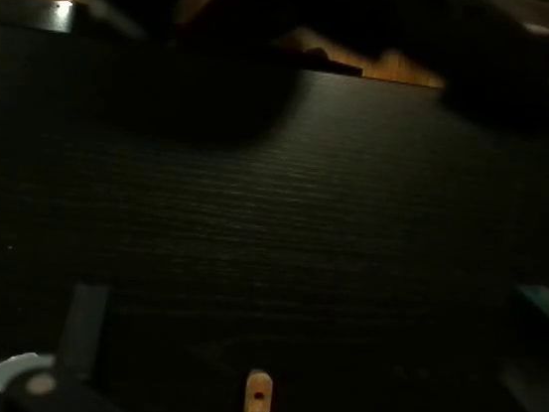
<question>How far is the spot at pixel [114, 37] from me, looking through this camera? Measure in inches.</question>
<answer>Depth: 23 in.</answer>
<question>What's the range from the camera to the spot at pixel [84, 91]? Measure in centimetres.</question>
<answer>Looks like 56 cm.</answer>
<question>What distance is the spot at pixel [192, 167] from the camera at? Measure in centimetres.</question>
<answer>59 cm.</answer>
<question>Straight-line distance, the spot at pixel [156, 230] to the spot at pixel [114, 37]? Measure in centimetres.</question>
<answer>approx 16 cm</answer>
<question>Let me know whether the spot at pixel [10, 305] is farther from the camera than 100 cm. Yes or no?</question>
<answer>No.</answer>
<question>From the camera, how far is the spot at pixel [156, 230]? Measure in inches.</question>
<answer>Somewhere near 23 in.</answer>
